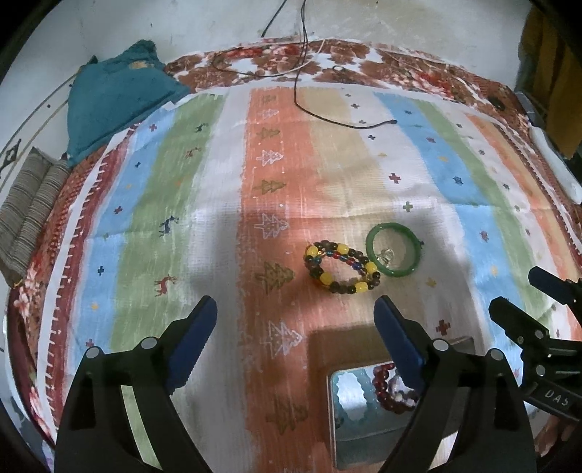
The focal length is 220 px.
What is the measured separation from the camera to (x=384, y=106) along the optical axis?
0.437m

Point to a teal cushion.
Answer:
(112,105)

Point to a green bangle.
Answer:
(394,249)

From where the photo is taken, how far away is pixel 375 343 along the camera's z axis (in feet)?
0.682

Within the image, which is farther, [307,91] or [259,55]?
[259,55]

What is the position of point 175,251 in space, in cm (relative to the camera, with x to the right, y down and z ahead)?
(-15.1, 1.4, 25.5)

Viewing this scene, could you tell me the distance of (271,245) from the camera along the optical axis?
262 millimetres

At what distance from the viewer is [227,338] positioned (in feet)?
0.672

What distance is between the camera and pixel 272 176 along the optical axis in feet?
1.039

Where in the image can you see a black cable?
(359, 127)

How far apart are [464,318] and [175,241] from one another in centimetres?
38.4

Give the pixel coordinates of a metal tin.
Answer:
[349, 440]

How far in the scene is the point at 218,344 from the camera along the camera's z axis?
201mm

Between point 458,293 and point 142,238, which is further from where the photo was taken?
point 142,238

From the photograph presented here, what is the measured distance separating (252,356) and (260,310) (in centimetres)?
4.9

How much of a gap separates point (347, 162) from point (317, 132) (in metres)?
0.089

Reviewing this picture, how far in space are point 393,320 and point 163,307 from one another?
24.2 centimetres

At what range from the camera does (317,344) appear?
0.679ft

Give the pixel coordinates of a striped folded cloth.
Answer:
(27, 207)

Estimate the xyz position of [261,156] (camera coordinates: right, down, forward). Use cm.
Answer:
(-5.3, -13.2, 33.7)

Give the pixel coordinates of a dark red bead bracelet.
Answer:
[390, 389]

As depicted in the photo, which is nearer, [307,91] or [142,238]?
[142,238]

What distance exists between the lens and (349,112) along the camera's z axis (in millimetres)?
409
